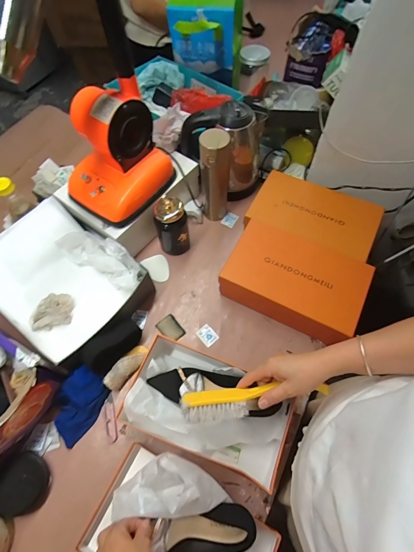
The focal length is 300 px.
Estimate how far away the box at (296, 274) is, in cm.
67.3
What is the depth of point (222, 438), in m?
0.522
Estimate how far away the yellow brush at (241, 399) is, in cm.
46.1
